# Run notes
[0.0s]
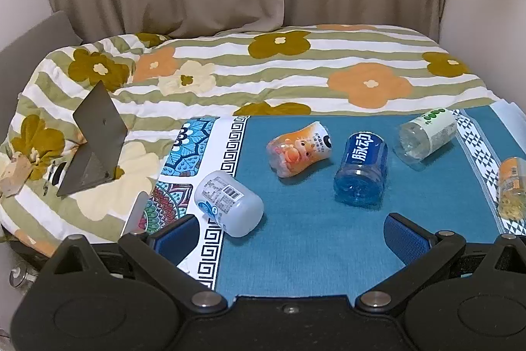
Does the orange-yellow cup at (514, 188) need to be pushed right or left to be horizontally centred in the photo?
left
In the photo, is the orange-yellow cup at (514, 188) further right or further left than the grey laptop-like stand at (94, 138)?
right
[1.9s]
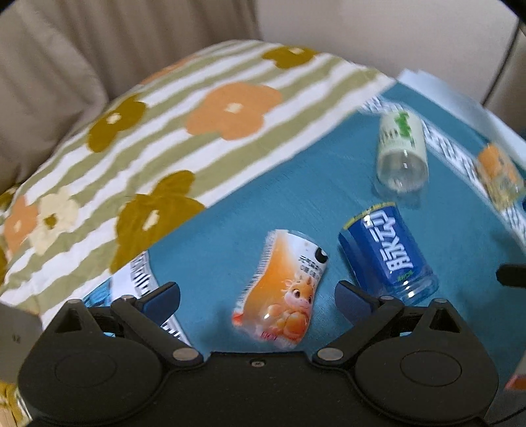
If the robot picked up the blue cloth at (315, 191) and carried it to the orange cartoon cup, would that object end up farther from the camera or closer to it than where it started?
closer
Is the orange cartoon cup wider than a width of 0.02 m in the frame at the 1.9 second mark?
yes
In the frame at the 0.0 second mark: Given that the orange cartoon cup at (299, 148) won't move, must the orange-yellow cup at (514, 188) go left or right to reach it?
left
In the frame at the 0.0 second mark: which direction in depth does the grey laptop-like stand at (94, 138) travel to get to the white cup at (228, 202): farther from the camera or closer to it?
closer
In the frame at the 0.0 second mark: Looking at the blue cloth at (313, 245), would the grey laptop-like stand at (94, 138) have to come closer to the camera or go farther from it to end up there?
closer
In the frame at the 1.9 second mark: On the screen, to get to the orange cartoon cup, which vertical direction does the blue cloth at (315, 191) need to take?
down
